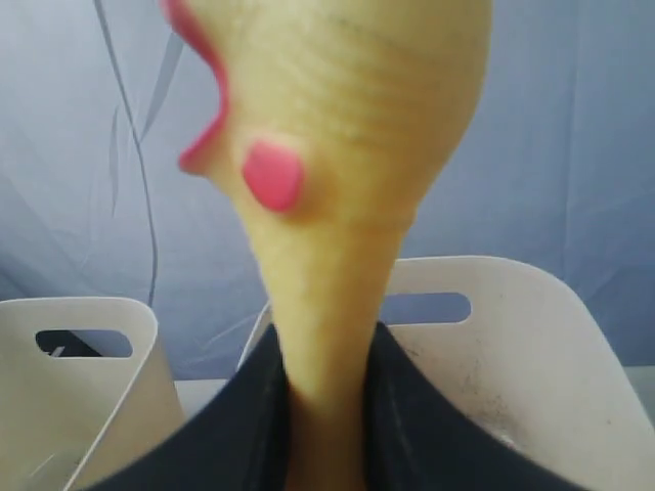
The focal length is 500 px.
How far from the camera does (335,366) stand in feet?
0.296

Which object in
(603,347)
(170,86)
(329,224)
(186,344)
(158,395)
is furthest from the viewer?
(186,344)

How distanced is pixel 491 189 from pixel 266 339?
398 mm

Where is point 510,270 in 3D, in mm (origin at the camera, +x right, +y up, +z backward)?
(112, -28, -308)

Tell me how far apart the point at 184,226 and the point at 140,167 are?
3.11 inches

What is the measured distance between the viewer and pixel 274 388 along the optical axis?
0.087m

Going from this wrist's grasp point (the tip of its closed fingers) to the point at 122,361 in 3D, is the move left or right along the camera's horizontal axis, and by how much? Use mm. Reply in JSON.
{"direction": "left", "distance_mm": 146}

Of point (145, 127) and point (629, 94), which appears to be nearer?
point (629, 94)

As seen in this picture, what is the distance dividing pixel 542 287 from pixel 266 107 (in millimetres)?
256

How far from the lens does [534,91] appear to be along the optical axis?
1.350 ft

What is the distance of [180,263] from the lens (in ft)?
1.938

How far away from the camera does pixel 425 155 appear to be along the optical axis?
7.9cm

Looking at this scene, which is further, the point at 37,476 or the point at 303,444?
the point at 37,476

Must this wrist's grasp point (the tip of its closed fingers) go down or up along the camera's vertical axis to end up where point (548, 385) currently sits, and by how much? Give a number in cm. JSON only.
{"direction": "down", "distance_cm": 6.3}

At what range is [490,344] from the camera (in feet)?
1.104

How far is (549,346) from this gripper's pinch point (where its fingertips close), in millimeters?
213

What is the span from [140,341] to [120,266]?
29.2 cm

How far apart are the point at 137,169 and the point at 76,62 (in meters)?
0.114

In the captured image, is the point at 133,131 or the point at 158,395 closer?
the point at 158,395

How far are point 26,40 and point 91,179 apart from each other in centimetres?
14.7

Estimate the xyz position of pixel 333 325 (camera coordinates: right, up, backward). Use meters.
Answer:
(0.001, -0.018, -0.087)

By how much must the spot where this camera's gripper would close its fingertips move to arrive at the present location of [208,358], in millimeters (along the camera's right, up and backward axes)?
(-155, -146, -552)

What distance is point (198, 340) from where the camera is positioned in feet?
2.156

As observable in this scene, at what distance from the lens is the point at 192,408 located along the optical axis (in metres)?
0.435

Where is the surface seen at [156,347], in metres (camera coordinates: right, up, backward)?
(-0.100, -0.072, -0.299)

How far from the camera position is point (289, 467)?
97mm

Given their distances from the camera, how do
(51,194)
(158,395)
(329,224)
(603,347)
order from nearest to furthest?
(329,224)
(603,347)
(158,395)
(51,194)
